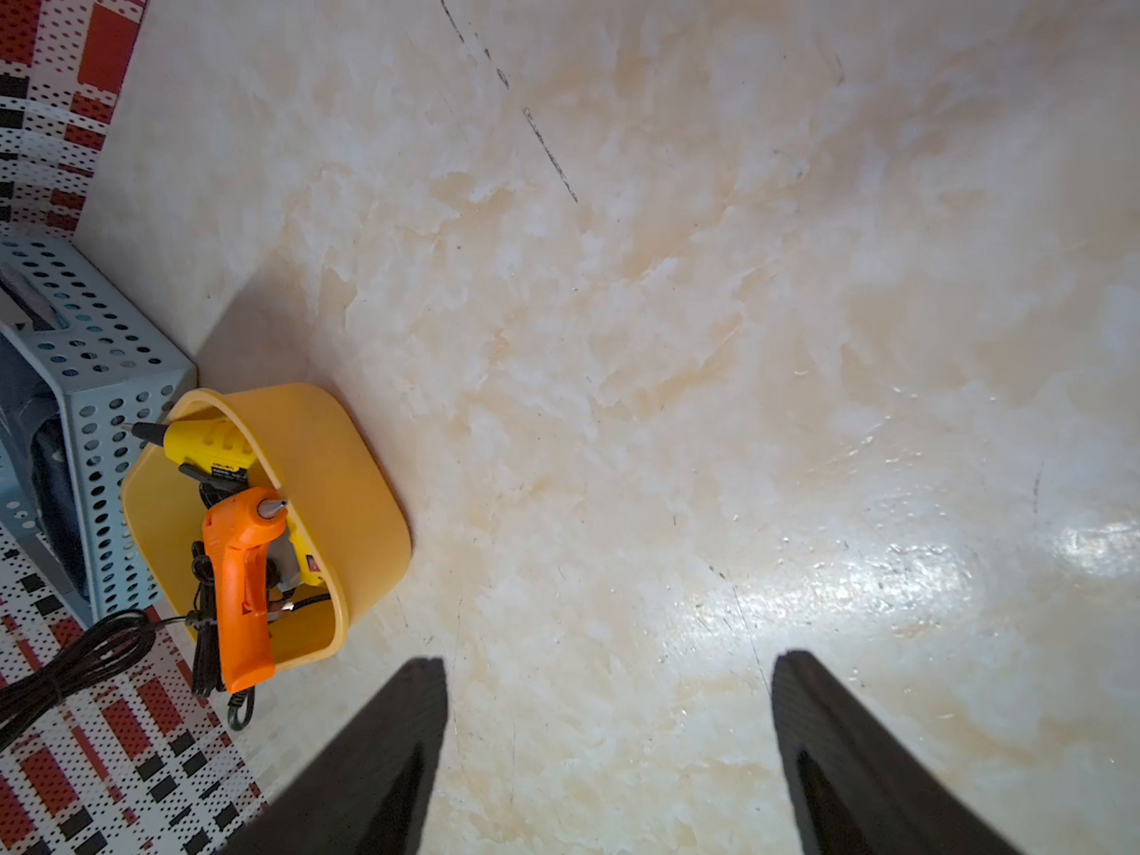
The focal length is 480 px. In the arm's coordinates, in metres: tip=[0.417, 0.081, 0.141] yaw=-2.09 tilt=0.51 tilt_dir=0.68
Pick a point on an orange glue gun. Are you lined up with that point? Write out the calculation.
Orange glue gun: pixel (244, 521)
Spot straight below the gripper: (744, 465)
Error right in the image: about -0.267 m
Error up in the image: about -0.056 m
Image right, in the arm's axes = (cos(yaw), sin(yaw)) = (cos(-2.09), sin(-2.09)) = (-0.496, -0.868)
Image up, in the arm's axes = (-sin(yaw), cos(yaw)) = (0.868, -0.496)
Move = error right * image right + error up * image up = -0.267 * (-0.496, -0.868) + (-0.056) * (0.868, -0.496) = (0.084, 0.260) m
New position = tip + move = (0.417, 0.081) + (0.084, 0.260) = (0.501, 0.341) m
Length of the move = sqrt(0.084^2 + 0.260^2) = 0.273 m
Lined up (within 0.02 m)? 0.273 >= 0.02, so no
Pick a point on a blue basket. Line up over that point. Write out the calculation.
Blue basket: pixel (111, 366)
Spot straight below the gripper: (744, 465)
Error right in the image: about -0.439 m
Error up in the image: about 0.012 m
Image right, in the arm's axes = (cos(yaw), sin(yaw)) = (cos(-2.09), sin(-2.09)) = (-0.496, -0.868)
Image up, in the arm's axes = (-sin(yaw), cos(yaw)) = (0.868, -0.496)
Move = error right * image right + error up * image up = -0.439 * (-0.496, -0.868) + 0.012 * (0.868, -0.496) = (0.228, 0.375) m
New position = tip + move = (0.417, 0.081) + (0.228, 0.375) = (0.645, 0.456) m
Length of the move = sqrt(0.228^2 + 0.375^2) = 0.439 m
Lined up to begin with (within 0.02 m)? 0.439 >= 0.02, so no
